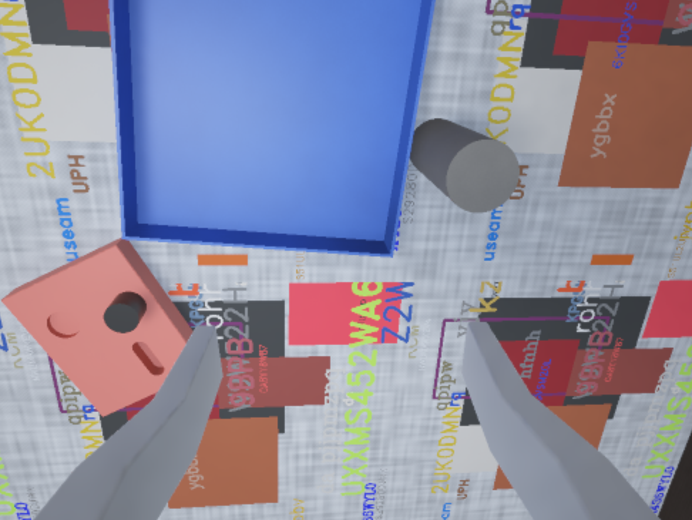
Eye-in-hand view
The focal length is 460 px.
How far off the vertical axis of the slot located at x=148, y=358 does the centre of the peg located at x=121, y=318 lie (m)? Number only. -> 0.037
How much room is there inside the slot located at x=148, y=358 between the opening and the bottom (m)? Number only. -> 0.008
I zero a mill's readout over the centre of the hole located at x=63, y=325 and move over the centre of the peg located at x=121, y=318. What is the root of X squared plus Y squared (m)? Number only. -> 0.039
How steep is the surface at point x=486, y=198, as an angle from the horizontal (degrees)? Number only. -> 0
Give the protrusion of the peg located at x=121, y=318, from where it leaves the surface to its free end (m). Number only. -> 0.014
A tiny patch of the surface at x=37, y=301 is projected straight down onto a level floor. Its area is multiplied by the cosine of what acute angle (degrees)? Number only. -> 0
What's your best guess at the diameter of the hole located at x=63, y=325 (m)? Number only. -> 0.018
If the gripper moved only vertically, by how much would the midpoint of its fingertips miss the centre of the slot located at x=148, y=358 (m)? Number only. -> 0.134
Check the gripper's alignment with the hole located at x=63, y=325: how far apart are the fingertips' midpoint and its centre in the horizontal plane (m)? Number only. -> 0.158
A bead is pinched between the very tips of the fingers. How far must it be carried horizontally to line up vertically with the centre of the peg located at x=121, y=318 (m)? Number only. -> 0.119
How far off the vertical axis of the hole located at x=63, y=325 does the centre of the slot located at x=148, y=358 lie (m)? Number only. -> 0.050
